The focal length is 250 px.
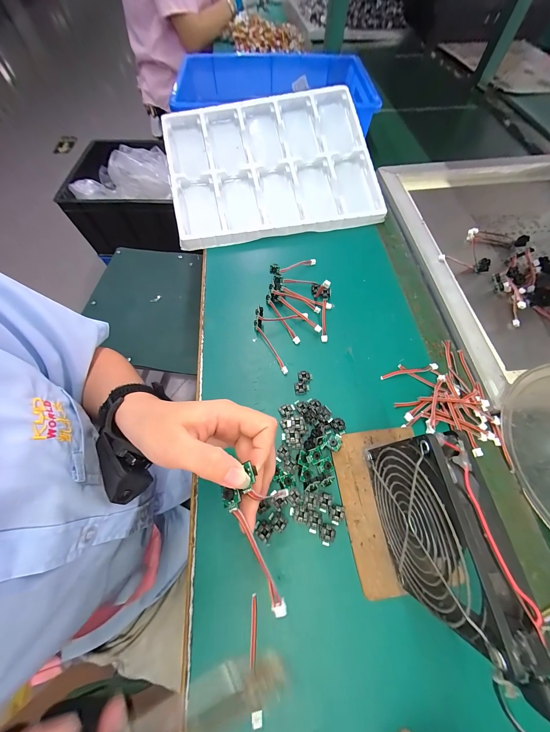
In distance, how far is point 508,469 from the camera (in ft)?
0.914

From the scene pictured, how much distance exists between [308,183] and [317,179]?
20 millimetres

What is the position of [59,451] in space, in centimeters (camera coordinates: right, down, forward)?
(-17.4, 6.9, 20.1)

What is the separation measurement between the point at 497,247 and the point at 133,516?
0.676m

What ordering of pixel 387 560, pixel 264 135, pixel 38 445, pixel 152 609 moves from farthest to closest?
pixel 264 135
pixel 152 609
pixel 387 560
pixel 38 445

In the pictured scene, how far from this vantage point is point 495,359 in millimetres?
329

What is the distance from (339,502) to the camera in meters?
0.257

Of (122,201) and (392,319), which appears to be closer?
(392,319)

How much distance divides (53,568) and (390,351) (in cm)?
39.8

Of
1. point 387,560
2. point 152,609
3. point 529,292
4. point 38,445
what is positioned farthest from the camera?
point 529,292

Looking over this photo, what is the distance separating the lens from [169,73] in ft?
2.939

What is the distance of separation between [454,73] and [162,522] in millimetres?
1455

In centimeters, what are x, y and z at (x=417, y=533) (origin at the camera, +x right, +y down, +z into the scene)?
(10.8, 12.7, 18.9)

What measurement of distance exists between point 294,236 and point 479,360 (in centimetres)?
33.9

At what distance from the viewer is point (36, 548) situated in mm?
178

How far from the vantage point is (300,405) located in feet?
0.980

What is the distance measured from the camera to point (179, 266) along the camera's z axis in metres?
0.791

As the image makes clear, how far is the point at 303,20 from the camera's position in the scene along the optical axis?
0.994 metres

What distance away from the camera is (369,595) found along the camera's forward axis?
0.737 feet

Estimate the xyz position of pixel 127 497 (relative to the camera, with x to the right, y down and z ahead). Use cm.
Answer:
(-12.7, 11.4, 21.6)

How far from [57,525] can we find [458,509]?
11.03 inches

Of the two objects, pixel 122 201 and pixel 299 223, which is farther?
pixel 122 201

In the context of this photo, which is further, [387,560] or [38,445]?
[387,560]
